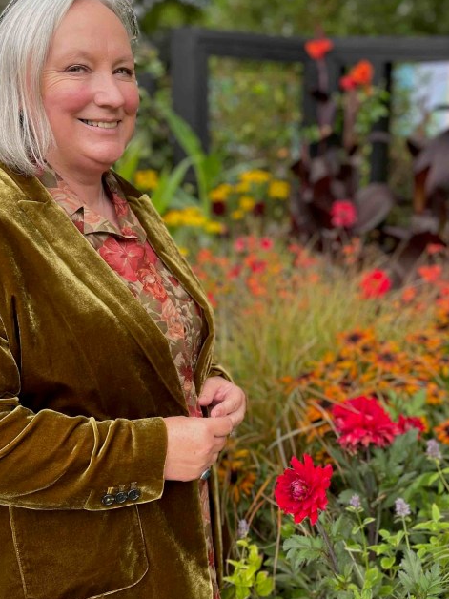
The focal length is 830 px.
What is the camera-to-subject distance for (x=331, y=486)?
2.19m

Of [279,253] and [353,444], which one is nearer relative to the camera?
[353,444]

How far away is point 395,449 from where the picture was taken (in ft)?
6.31

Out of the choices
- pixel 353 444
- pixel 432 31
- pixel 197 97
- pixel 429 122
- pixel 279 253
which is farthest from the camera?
pixel 432 31

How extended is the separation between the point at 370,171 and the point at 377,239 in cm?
87

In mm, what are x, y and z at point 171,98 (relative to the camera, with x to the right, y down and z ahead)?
(-338, -1276, 5315)

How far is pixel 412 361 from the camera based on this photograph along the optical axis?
2.60 meters

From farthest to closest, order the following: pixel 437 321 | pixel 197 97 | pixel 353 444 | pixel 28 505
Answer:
pixel 197 97, pixel 437 321, pixel 353 444, pixel 28 505

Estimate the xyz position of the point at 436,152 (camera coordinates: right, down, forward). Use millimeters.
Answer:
(1058, -736, 4121)

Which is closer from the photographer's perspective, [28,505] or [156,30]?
[28,505]

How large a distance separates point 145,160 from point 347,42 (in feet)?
5.19

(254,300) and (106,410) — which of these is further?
(254,300)

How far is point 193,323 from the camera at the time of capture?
4.86 feet

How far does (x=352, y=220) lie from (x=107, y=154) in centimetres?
271

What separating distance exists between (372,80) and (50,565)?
164 inches

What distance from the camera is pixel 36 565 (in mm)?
1281

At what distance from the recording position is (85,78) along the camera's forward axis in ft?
4.16

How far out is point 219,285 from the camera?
346 centimetres

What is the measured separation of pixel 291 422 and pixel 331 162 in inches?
97.9

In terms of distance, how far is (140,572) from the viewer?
1.35 metres

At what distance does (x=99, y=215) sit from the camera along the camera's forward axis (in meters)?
1.37

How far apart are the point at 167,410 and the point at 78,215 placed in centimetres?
35

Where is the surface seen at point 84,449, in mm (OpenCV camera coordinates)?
(-200, 214, 1199)
